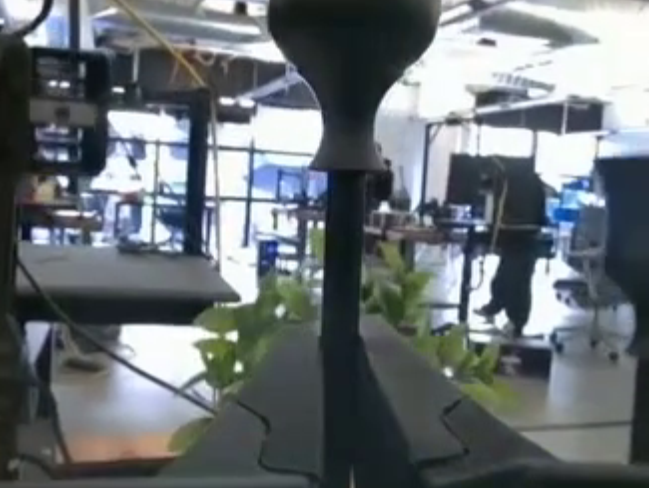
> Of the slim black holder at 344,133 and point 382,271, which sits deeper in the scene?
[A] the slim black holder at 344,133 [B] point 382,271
[B]
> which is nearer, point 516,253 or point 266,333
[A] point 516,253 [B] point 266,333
[B]
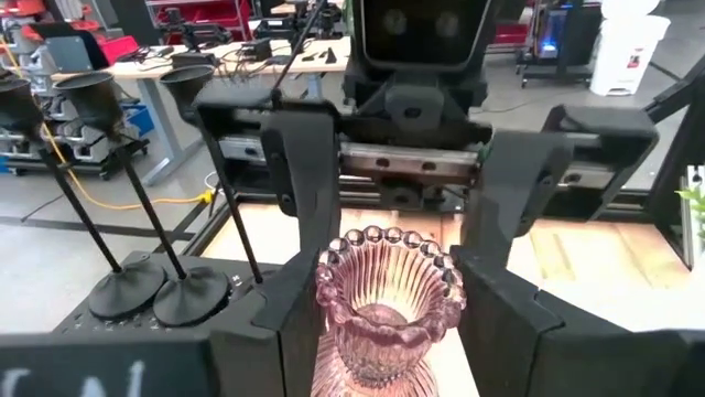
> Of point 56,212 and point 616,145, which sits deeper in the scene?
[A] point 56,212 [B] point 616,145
[A]
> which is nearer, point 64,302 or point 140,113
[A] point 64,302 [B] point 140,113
[A]
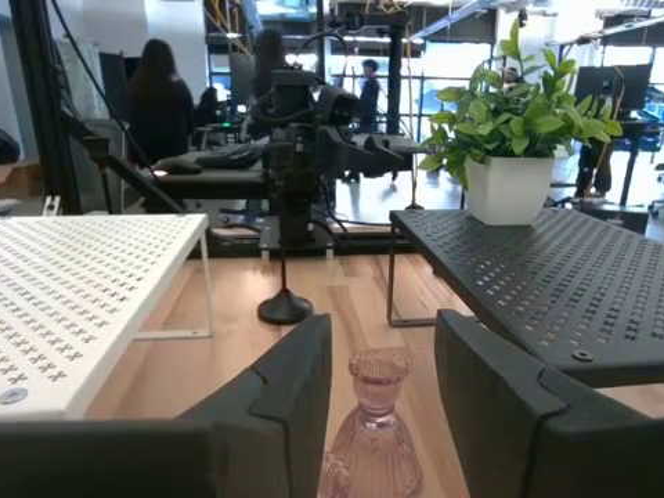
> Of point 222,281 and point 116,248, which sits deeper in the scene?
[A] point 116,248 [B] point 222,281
[B]
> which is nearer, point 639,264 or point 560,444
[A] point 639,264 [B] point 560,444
[B]
